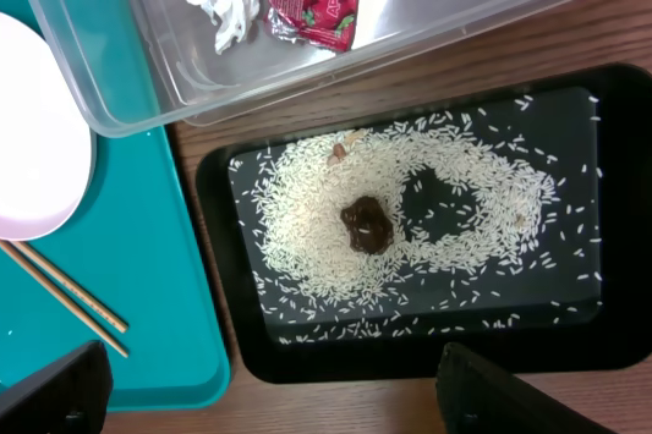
The along-axis distance from the fingertips to the black tray @ <606, 336> works out to 0.144 m.
The lateral offset of the black tray @ <606, 336> from the gripper fingertips is 0.231 m to the right.
